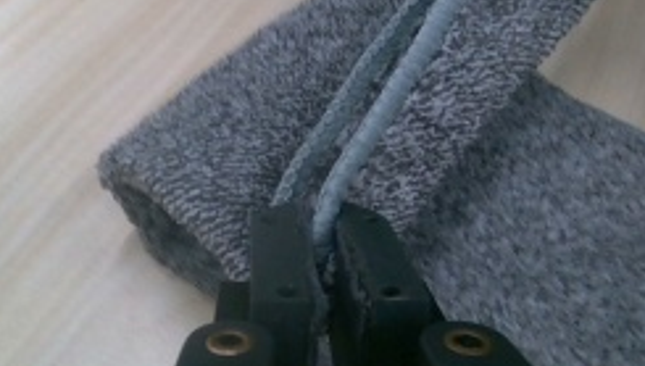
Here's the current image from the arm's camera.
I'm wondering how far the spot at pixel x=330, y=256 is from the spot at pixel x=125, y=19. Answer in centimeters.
16.4 centimeters
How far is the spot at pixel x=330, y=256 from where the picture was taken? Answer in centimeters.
9.3 centimeters
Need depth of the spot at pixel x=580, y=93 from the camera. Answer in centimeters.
23.4 centimeters
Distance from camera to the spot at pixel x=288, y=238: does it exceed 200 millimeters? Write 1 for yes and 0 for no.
0
